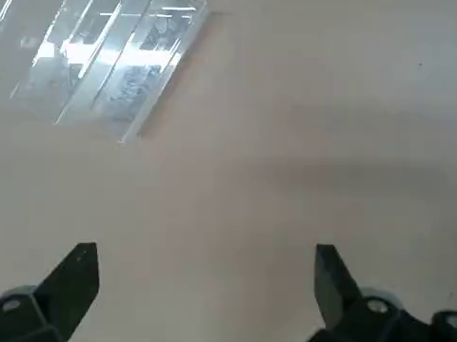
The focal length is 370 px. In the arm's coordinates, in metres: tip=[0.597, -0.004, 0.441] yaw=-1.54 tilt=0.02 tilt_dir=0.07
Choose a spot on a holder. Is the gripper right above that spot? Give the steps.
Holder: at (73, 63)
Spot straight below the gripper: (228, 133)
Error right in the picture ≈ -0.190 m
Error up in the picture ≈ 0.105 m
Picture right, in the arm's axes = (cos(yaw), sin(yaw)) = (cos(-1.54), sin(-1.54)) = (0.031, -1.000)
Picture up, in the arm's axes = (-sin(yaw), cos(yaw)) = (1.000, 0.031)
Move = error right × picture right + error up × picture up = -0.190 × (0.031, -1.000) + 0.105 × (1.000, 0.031) = (0.099, 0.193) m
Target = tip + move = (0.597, -0.004) + (0.099, 0.193) = (0.696, 0.189) m
Length of the move = √(0.099² + 0.193²) = 0.217 m
Lined up (within 0.02 m)? 0.217 ≥ 0.02, so no
